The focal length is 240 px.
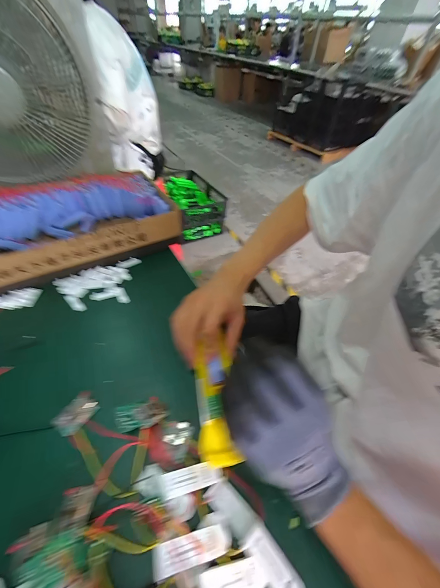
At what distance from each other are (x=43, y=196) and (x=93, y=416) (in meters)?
0.414

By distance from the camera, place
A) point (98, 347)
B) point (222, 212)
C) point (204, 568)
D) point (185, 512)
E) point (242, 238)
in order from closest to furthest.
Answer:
point (204, 568) < point (185, 512) < point (98, 347) < point (222, 212) < point (242, 238)

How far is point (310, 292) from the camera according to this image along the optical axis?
4.941 ft

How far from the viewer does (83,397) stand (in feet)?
0.922

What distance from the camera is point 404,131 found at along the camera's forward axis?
25.8 centimetres

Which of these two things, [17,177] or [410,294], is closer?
[410,294]

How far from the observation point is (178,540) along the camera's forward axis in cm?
19.9

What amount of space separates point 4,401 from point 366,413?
0.441 meters

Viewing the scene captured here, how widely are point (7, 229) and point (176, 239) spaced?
0.301 metres

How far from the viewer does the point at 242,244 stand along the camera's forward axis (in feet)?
5.901

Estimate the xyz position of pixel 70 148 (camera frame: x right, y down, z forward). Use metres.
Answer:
(-0.295, -0.286, 0.471)

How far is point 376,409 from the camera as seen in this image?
29.7cm

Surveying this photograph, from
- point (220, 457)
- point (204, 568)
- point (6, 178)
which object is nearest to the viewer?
point (204, 568)

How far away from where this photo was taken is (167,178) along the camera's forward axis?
176.5cm

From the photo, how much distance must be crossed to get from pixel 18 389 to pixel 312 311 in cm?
47.7

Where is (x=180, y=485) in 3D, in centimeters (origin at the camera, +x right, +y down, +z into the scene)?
(-3.8, 18.3, 22.9)

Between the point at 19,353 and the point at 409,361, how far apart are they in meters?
0.465

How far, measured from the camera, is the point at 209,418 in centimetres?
25.9

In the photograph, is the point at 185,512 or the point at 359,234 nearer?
the point at 185,512

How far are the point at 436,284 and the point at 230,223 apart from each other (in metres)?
1.767

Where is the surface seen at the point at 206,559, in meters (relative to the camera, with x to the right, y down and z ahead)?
(-0.011, 0.214, 0.194)

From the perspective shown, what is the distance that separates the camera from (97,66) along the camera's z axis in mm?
693

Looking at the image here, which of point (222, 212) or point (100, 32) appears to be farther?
point (222, 212)
